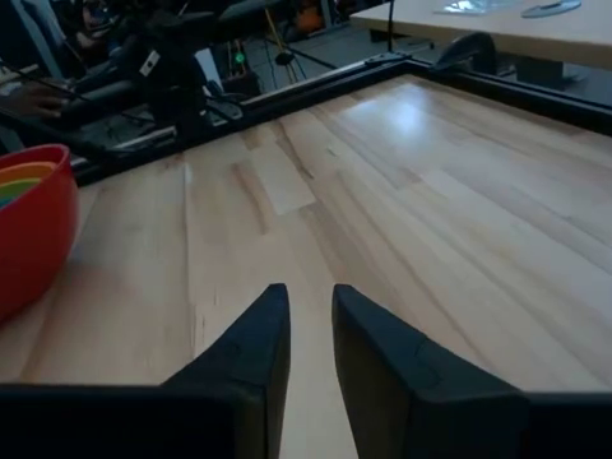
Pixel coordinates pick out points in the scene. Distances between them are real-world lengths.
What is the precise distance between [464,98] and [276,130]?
0.257 meters

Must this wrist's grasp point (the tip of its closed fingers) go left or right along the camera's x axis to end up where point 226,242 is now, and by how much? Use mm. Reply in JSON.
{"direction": "left", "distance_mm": 76}

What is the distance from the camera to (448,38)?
0.642 m

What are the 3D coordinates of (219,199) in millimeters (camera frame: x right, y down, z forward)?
(-99, -34, 467)

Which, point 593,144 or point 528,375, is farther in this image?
point 593,144

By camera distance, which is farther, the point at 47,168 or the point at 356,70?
the point at 356,70

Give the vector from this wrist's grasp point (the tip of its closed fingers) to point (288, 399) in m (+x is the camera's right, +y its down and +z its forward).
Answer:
(-0.010, 0.077, 0.124)

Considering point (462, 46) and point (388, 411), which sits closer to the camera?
point (388, 411)

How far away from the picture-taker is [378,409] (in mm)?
73

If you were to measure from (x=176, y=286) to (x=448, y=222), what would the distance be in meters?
0.229

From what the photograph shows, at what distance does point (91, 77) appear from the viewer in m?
0.992

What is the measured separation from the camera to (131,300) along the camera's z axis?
0.341m

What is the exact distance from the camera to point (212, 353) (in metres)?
0.067

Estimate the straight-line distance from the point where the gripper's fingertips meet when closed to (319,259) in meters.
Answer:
0.226

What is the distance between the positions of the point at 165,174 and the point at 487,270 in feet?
1.459

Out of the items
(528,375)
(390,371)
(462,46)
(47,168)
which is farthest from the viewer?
(462,46)

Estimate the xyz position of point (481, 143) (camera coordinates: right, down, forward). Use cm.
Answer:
(17.7, -8.8, 44.0)

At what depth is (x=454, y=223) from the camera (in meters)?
0.338

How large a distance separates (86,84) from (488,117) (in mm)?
940

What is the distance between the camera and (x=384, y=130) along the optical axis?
0.523m

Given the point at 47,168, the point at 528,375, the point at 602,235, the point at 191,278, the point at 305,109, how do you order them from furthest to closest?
the point at 305,109 > the point at 47,168 > the point at 191,278 > the point at 602,235 > the point at 528,375

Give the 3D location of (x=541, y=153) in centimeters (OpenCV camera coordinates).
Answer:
(21.3, -6.9, 39.7)

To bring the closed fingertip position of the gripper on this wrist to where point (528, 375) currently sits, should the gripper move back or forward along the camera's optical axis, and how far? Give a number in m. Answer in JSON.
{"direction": "forward", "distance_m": 0.110}

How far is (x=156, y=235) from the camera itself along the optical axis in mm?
430

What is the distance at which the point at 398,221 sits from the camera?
356 mm

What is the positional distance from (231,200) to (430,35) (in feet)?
1.483

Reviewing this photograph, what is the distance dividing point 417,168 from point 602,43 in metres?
0.216
